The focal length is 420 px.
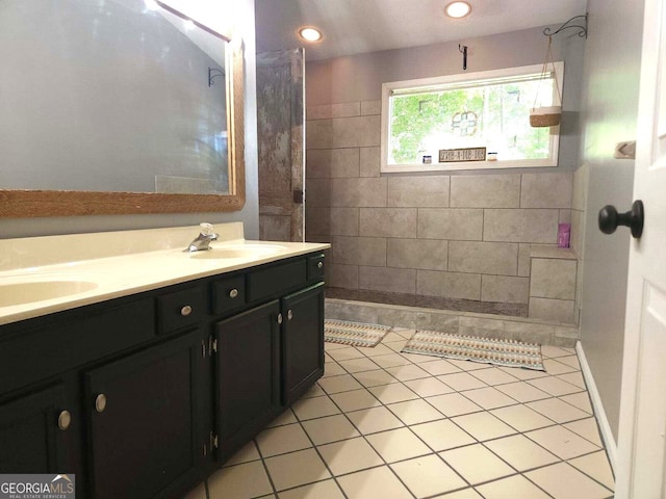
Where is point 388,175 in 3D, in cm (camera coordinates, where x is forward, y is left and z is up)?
(404, -54, 72)

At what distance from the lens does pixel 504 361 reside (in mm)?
2783

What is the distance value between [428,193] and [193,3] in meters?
2.52

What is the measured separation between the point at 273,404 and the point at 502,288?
2.62 meters

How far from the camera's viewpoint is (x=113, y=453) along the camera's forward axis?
1106mm

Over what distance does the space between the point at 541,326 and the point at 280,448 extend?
2188 mm

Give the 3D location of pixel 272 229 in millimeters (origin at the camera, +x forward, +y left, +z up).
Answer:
(3602, 524, 175)

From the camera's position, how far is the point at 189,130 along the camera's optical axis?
2.15 meters

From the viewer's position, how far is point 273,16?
11.2 ft

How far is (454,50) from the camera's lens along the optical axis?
3.70 m

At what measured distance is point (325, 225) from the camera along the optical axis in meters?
4.34

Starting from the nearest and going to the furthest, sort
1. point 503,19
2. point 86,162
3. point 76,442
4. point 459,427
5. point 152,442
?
point 76,442 → point 152,442 → point 86,162 → point 459,427 → point 503,19

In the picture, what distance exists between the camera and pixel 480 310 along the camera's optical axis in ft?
11.4

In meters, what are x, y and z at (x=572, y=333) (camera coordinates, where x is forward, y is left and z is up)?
(2.99, -1.72, -0.60)

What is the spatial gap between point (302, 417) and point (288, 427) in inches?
4.5

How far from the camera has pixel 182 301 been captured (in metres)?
1.32

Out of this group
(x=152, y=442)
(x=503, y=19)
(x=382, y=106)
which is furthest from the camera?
(x=382, y=106)

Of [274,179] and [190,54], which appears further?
[274,179]

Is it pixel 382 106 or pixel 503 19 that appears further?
pixel 382 106

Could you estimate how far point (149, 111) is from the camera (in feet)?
6.31

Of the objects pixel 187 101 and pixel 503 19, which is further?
pixel 503 19

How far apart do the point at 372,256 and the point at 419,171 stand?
952 millimetres

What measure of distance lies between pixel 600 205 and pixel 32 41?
2.60 m
